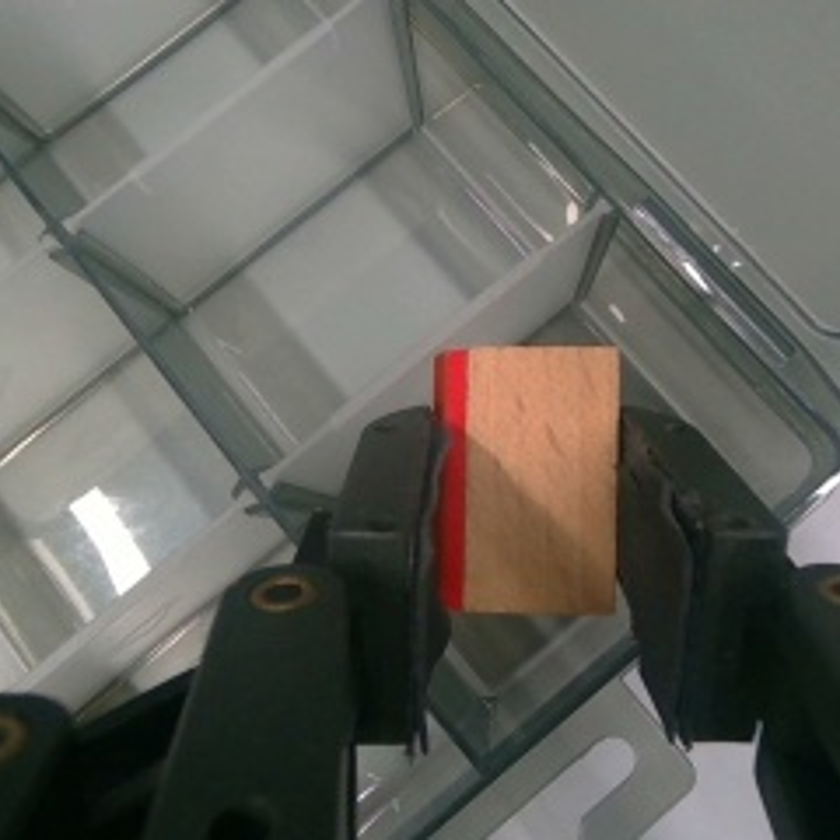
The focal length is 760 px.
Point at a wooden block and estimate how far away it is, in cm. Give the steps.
Pixel: (526, 397)
Endpoints: (526, 348), (526, 610)
Apparent size = 610 - 348 = 262 px
True size: about 3.1 cm
Distance = focal length * true size / apparent size = 760 * 3.1 / 262 = 9.0 cm
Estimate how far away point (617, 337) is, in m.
0.144
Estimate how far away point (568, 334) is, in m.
0.145
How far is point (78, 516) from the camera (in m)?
0.144
